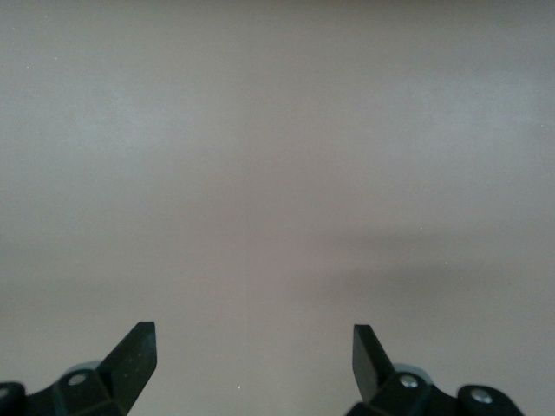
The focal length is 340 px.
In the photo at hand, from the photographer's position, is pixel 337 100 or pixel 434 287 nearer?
pixel 337 100

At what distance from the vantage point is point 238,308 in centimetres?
57.3

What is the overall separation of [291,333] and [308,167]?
28.7cm

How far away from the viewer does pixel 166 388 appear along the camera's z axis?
586mm

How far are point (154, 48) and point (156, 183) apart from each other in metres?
0.21

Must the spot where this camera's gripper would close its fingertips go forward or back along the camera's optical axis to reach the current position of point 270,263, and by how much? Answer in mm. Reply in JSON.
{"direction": "forward", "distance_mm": 402}

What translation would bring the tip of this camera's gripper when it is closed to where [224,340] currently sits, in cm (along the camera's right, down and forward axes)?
(-8.5, 16.7, 41.6)

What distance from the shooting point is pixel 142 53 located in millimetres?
515

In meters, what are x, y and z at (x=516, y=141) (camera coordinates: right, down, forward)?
(0.398, -0.114, 0.558)

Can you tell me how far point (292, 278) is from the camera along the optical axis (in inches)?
22.47

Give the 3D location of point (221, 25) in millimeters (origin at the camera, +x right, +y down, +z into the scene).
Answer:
(-90, -285, 515)

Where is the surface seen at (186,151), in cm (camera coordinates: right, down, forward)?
(-14.8, -9.3, 53.7)

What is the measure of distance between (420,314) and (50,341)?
63.9cm

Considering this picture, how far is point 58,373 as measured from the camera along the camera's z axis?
22.58 inches

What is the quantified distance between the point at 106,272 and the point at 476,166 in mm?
645

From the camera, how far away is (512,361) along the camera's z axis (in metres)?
0.60

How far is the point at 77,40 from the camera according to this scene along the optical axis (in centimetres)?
50.9

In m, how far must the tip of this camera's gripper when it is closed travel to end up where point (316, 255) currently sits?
0.41

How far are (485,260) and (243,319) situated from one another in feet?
1.42

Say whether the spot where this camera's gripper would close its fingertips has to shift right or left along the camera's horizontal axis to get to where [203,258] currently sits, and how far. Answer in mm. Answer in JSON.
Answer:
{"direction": "left", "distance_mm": 116}

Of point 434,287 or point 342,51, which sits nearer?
point 342,51

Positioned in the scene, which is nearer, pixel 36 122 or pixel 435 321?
pixel 36 122

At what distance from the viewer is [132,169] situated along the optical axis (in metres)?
0.54

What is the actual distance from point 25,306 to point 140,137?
0.34 m

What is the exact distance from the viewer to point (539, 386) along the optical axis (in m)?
0.61
